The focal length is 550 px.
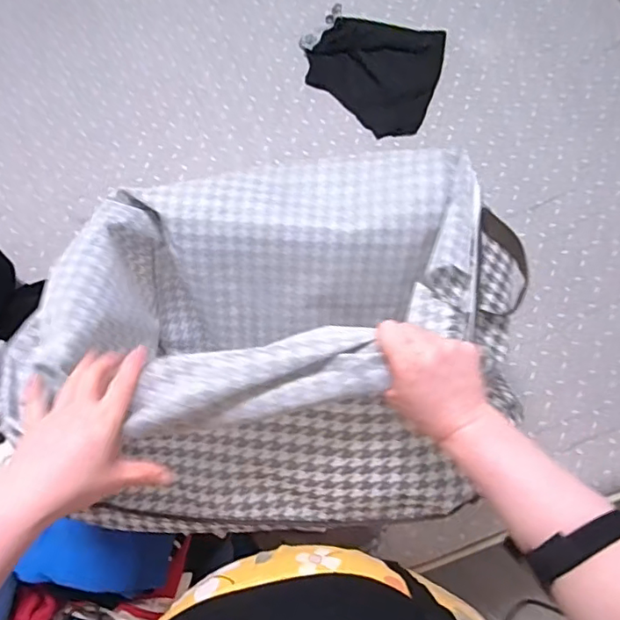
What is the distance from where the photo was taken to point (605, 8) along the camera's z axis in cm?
134.8

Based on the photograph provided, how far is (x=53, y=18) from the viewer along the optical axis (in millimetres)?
1405

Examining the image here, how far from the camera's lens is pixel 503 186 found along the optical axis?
1.178 meters

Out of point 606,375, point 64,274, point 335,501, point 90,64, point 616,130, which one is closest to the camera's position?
point 335,501

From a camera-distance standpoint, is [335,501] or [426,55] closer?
[335,501]

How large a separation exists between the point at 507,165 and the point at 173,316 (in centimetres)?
76.6

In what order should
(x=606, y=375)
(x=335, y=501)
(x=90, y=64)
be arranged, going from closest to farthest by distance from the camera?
(x=335, y=501)
(x=606, y=375)
(x=90, y=64)

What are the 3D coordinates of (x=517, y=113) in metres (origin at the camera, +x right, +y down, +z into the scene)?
(0.444, -0.410, 1.247)

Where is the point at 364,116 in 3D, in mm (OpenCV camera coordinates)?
(116, -408, 1253)

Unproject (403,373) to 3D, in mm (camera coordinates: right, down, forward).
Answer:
(78, 55, 456)

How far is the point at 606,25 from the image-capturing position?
4.350 feet

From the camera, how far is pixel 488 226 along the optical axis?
71.8 cm

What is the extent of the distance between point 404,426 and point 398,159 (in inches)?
15.02

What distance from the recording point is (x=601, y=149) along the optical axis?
3.929 feet

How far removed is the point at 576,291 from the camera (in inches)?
43.44

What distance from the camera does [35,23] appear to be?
1398mm

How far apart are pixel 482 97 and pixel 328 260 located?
2.418ft

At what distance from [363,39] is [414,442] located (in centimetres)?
104.5

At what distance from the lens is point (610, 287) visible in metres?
1.097

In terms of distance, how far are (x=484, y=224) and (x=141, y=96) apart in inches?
35.71

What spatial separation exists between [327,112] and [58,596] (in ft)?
3.469

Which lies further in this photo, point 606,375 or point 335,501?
point 606,375

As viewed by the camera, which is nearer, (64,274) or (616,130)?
(64,274)
